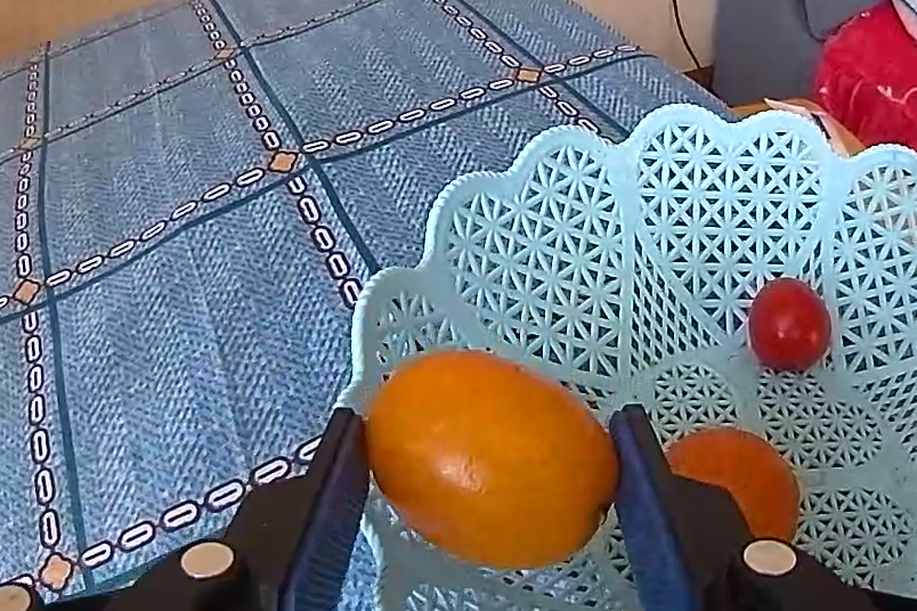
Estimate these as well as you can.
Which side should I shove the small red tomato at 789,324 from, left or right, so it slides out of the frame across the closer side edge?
left
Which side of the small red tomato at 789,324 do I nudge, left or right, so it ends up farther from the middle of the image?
left
